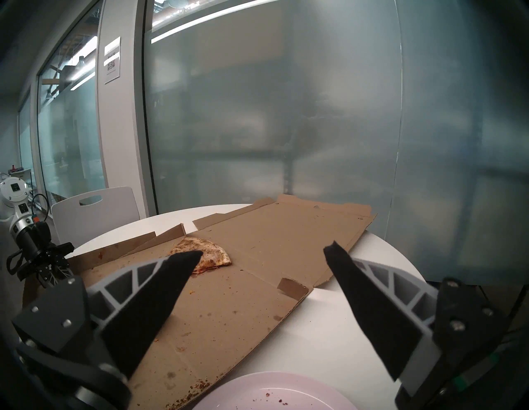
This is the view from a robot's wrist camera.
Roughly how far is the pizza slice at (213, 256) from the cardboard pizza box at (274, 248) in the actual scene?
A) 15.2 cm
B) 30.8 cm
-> A
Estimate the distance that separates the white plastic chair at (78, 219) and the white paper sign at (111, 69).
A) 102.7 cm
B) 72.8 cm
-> A
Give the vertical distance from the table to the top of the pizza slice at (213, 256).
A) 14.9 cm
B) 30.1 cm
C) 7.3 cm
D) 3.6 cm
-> D
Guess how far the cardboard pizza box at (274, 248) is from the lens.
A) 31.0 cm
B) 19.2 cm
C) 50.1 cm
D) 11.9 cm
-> C
